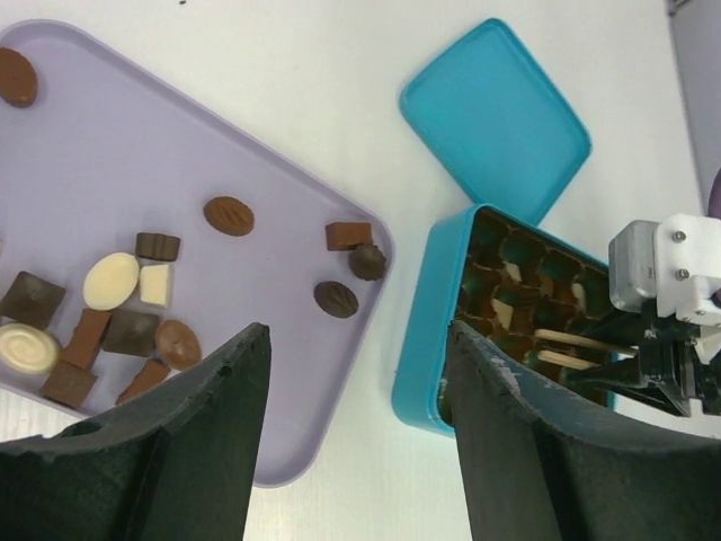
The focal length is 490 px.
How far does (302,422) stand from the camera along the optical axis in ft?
1.148

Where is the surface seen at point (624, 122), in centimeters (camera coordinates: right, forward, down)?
(32.5, 59.3, -18.2)

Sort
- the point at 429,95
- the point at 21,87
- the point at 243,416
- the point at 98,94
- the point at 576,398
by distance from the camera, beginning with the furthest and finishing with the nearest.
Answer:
the point at 429,95
the point at 98,94
the point at 21,87
the point at 243,416
the point at 576,398

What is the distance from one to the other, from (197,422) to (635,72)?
0.723 metres

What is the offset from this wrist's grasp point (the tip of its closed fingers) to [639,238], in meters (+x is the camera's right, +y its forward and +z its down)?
(0.136, 0.084, -0.035)

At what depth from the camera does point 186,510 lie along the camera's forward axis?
7.6 cm

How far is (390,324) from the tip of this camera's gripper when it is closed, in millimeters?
253

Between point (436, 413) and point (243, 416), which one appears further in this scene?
point (436, 413)

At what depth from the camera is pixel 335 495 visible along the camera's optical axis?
1.156ft

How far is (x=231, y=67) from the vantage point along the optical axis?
15.04 inches

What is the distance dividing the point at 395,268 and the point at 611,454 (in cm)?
36.2

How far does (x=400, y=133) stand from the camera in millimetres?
441

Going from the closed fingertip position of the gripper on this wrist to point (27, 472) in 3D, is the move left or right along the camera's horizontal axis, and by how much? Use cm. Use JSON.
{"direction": "left", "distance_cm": 2.9}

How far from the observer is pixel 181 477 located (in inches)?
2.93

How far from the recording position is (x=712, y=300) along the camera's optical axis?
8.33 inches

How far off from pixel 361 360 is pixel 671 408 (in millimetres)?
216

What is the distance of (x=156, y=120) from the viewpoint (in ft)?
1.136

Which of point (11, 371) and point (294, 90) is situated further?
point (294, 90)

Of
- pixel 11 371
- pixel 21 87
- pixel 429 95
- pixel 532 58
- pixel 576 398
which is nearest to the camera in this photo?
pixel 576 398

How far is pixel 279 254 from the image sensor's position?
36.8 centimetres

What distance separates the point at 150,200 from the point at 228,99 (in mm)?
102

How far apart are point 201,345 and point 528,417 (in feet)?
0.944

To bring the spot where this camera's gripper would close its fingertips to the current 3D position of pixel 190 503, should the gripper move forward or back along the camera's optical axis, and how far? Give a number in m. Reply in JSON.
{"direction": "back", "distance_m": 0.071}

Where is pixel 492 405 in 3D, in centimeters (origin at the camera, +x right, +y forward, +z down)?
(2.6, 9.5, 2.6)

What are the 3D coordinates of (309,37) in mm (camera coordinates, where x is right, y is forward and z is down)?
(-44, 418, -200)

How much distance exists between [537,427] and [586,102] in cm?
59.3
